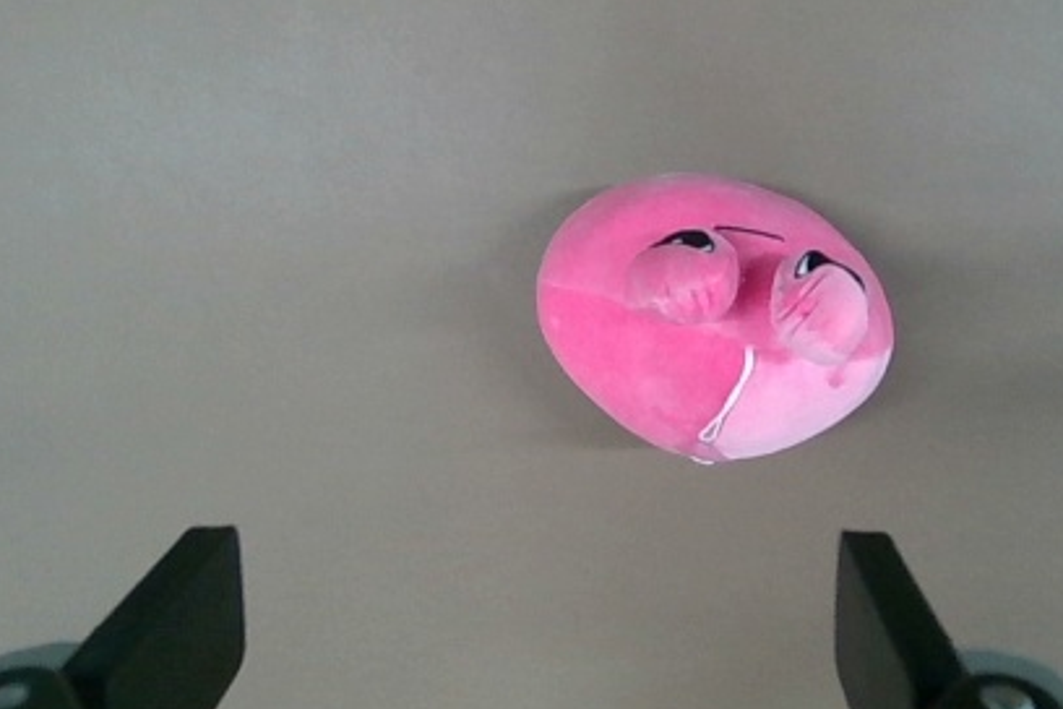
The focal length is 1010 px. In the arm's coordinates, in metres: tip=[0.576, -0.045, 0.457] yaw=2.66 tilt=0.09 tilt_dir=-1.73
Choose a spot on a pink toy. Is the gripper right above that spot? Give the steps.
Pink toy: pixel (707, 308)
Where the gripper would land: (604, 332)
Offset right in the image ≈ 0.047 m
Offset up in the image ≈ 0.019 m
Image right, in the arm's axes = (cos(yaw), sin(yaw)) = (cos(2.66), sin(2.66)) = (-0.886, 0.463)
Image up, in the arm's axes = (-sin(yaw), cos(yaw)) = (-0.463, -0.886)
Move = offset right × image right + offset up × image up = 0.047 × (-0.886, 0.463) + 0.019 × (-0.463, -0.886) = (-0.050, 0.005) m
Goal = tip + move = (0.576, -0.045) + (-0.050, 0.005) = (0.526, -0.040) m
Distance to move = √((-0.050)² + 0.005²) = 0.050 m
Lined up (within 0.02 m)? 0.050 ≥ 0.02, so no
